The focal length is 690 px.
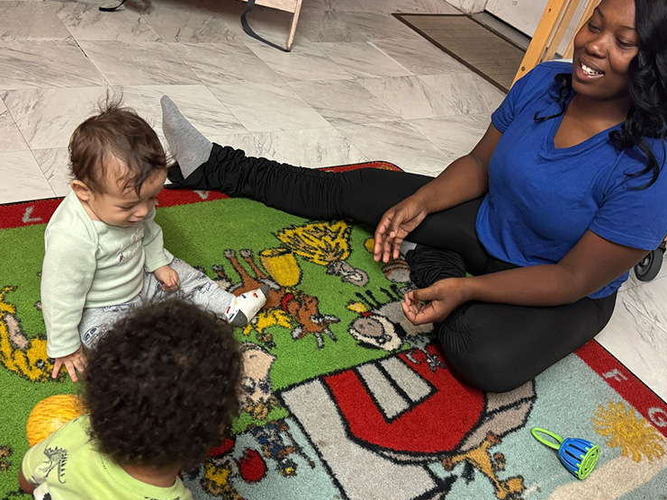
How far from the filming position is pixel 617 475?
4.64 feet

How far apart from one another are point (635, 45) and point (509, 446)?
0.82m

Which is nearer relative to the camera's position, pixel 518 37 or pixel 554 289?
pixel 554 289

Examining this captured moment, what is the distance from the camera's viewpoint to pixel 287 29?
302 centimetres

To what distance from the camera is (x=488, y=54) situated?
340 cm

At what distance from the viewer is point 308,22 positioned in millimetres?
3134

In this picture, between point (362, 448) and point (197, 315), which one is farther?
point (362, 448)

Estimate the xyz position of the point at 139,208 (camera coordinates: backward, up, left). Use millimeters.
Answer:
(-1167, 69, 318)

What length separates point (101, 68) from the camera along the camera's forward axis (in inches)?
90.9

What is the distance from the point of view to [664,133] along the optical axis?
1.31 metres

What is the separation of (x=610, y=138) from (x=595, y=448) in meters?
0.63

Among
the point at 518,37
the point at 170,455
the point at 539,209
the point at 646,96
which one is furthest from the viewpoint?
the point at 518,37

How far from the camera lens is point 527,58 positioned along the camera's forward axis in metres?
2.16

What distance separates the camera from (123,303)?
1321mm

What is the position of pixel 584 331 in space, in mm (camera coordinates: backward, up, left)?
(-1558, -186, -575)

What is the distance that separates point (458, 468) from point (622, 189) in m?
0.63

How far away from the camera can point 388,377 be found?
58.4 inches

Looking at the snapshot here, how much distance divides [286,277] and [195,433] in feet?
2.90

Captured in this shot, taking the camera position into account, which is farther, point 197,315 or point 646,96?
point 646,96

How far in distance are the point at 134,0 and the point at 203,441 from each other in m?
2.49

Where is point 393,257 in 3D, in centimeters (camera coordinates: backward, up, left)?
(-163, -2, -14)

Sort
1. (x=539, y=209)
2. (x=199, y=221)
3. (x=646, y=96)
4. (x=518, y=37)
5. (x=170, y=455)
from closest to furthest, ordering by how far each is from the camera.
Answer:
(x=170, y=455)
(x=646, y=96)
(x=539, y=209)
(x=199, y=221)
(x=518, y=37)

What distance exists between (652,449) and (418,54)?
7.12 ft
